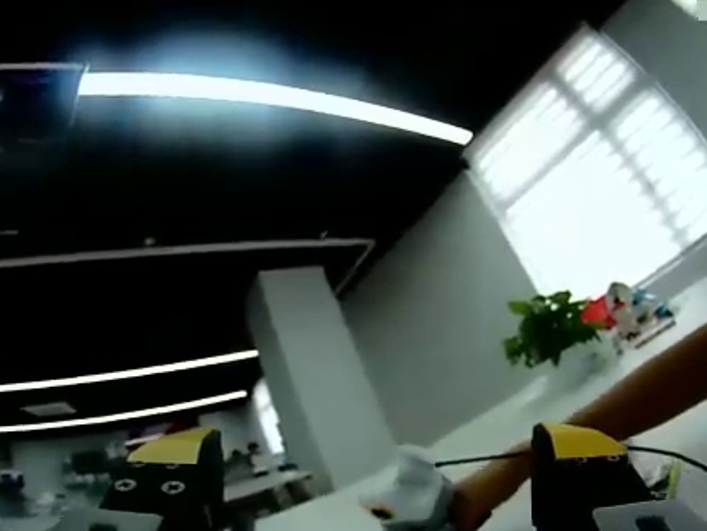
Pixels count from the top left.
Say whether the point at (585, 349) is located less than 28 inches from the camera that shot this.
no
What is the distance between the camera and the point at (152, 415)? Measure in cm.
474.6 centimeters, roughly.
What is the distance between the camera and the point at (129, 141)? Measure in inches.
79.2 inches, roughly.
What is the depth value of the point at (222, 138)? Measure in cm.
Roughly 235.1 centimeters from the viewpoint.
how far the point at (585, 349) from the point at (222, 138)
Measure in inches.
About 97.0 inches.
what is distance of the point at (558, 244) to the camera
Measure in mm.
Roughly 2381 millimeters from the viewpoint.
